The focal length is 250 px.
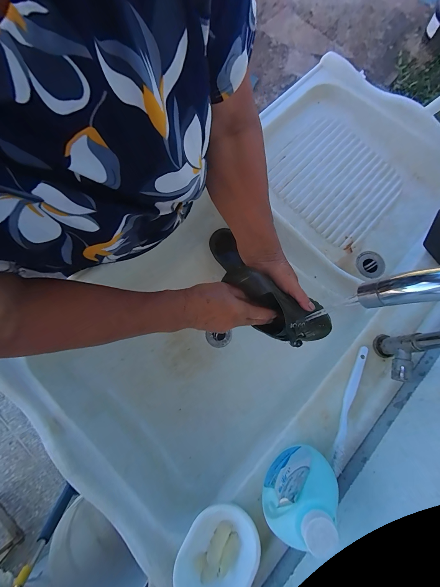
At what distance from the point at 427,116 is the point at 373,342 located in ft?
1.805

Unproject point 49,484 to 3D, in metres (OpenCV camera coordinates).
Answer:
(-0.701, 0.798, 1.112)

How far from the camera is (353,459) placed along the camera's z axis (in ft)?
1.183

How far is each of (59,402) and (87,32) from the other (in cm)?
50.2

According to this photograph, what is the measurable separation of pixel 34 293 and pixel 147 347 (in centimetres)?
41.7

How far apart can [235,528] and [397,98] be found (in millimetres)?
922

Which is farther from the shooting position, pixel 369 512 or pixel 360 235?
pixel 360 235

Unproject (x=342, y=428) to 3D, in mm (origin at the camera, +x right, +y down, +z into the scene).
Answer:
(199, 218, 383)

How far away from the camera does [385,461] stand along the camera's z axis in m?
0.310

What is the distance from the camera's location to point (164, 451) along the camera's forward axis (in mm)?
523

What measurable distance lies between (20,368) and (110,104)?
0.478m

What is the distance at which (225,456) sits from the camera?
0.533m

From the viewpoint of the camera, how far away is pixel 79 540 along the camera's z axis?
814 millimetres

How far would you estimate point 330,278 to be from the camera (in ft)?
1.845

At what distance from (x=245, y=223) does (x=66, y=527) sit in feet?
3.437

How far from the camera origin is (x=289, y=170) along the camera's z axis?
60.9 cm

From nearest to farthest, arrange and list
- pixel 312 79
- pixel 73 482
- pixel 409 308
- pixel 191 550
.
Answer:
1. pixel 191 550
2. pixel 73 482
3. pixel 409 308
4. pixel 312 79

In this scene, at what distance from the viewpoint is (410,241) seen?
0.571 m

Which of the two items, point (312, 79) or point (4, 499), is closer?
point (312, 79)

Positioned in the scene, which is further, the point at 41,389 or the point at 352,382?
the point at 41,389

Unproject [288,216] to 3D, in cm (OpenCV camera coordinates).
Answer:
(16.7, -18.2, 58.6)

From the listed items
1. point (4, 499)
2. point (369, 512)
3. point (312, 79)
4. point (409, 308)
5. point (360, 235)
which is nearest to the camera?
point (369, 512)

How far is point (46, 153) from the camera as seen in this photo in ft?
0.582
